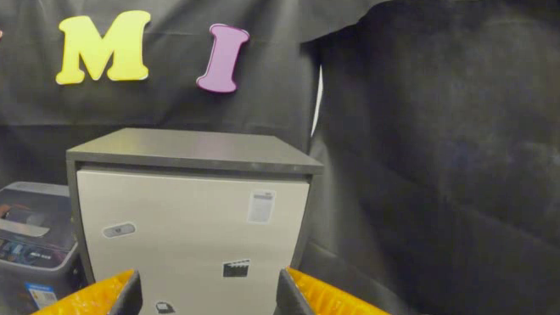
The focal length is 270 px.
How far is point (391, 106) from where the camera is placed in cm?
64.4

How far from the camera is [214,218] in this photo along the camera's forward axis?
38.8 cm

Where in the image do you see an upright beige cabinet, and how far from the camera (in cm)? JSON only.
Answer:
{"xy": [190, 267], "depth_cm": 39.7}

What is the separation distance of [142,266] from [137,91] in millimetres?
720

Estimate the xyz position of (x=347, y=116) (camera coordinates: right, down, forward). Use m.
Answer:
(0.215, -0.144, 0.832)

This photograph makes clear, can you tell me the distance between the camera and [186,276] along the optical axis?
400 mm

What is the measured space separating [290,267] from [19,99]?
113.4 cm

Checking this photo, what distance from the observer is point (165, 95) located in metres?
0.88

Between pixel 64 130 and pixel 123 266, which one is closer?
pixel 123 266

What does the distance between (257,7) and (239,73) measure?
315 mm

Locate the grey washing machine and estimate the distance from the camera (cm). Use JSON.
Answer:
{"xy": [16, 245], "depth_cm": 32.2}

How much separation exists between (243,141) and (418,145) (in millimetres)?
400

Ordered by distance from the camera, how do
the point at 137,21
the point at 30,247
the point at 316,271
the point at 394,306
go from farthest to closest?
the point at 316,271
the point at 137,21
the point at 394,306
the point at 30,247

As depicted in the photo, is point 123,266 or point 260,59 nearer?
point 123,266

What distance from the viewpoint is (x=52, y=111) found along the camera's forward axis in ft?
2.41

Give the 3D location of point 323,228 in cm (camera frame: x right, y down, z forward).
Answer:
(16.6, 28.7, 94.6)

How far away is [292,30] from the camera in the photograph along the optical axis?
2.976 feet

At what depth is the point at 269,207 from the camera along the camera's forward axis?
1.349 feet

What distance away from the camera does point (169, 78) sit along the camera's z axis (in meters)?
0.86
